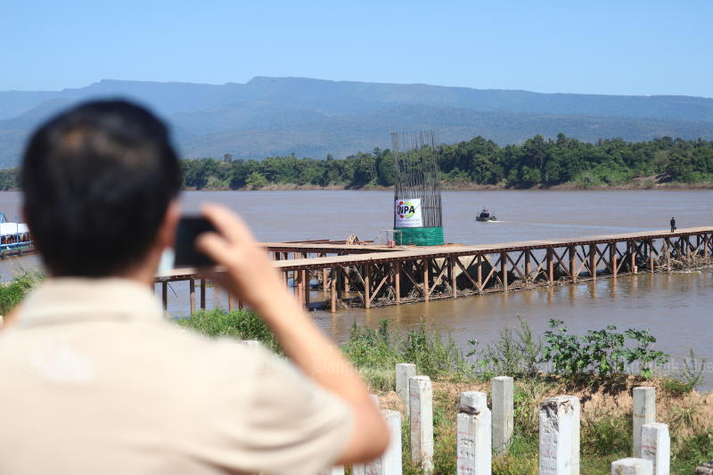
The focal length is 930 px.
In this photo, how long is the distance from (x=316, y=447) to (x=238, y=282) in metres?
0.28

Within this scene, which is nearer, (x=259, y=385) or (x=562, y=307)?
(x=259, y=385)

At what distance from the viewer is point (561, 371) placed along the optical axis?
9.44m

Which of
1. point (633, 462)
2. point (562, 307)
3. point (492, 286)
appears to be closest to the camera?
point (633, 462)

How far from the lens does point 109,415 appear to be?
1241 mm

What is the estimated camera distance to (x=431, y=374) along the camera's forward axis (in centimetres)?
969

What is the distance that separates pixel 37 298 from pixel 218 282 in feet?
0.99

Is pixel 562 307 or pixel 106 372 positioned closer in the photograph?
pixel 106 372

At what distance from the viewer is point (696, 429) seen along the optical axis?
7629mm

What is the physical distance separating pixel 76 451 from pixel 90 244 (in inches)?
11.2

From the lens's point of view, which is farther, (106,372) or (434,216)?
(434,216)

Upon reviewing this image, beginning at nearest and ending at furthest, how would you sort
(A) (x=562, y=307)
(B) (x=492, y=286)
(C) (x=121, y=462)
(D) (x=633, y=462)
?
(C) (x=121, y=462)
(D) (x=633, y=462)
(A) (x=562, y=307)
(B) (x=492, y=286)

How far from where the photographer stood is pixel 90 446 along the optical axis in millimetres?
1245

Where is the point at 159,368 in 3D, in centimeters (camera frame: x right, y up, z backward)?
(-27, -18, -128)

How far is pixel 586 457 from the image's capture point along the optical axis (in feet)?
23.5

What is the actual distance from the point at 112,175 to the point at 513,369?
344 inches

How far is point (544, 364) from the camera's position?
13547 millimetres

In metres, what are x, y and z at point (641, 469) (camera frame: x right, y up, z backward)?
(1.15, -0.94, -3.77)

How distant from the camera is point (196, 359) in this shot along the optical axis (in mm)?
1305

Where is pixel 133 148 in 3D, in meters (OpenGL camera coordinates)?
(-0.31, 0.12, -1.30)

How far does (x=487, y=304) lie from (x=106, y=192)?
28.0 meters

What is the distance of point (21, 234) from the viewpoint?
167ft

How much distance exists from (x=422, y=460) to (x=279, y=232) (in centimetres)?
5219
